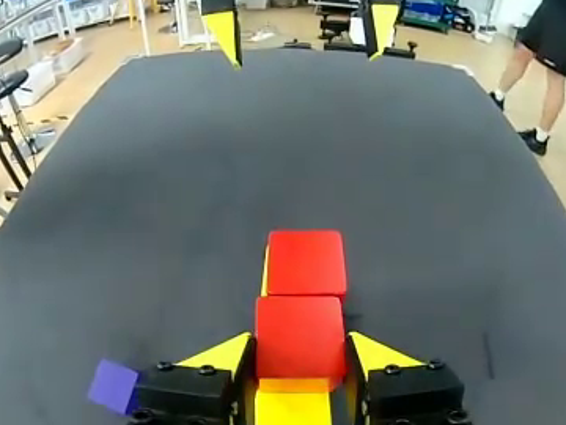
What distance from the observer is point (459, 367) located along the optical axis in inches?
7.89

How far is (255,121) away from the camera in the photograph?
1.306 ft

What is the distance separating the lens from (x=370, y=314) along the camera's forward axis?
0.772 feet

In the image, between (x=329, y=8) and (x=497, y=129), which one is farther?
(x=329, y=8)

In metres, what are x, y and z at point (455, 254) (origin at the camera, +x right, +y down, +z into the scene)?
(0.154, 0.038, 0.268)

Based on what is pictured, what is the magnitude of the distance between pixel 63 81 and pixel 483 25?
15.928 feet

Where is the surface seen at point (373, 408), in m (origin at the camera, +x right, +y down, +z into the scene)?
(0.019, 0.044, 0.063)

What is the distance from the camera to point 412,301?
24.0 centimetres

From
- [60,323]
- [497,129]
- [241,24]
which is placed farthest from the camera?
[241,24]

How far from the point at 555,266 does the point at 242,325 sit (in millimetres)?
307

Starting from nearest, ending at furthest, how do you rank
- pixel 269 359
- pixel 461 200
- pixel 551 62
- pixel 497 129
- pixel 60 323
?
pixel 269 359, pixel 60 323, pixel 461 200, pixel 497 129, pixel 551 62

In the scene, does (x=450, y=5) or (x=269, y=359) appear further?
(x=450, y=5)

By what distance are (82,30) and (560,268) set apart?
521.7 centimetres

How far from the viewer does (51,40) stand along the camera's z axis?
11.269 ft

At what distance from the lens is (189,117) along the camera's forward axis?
40.8 centimetres

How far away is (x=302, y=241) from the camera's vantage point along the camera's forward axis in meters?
0.13

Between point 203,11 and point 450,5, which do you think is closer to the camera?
point 203,11

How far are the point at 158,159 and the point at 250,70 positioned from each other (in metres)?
0.24

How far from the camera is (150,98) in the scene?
448mm

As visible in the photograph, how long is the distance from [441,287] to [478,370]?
7.8cm

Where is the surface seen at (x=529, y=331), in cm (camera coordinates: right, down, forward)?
(20.7, 10.2, 21.2)

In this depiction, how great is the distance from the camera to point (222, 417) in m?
0.06

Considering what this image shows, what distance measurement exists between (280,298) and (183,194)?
0.23 metres
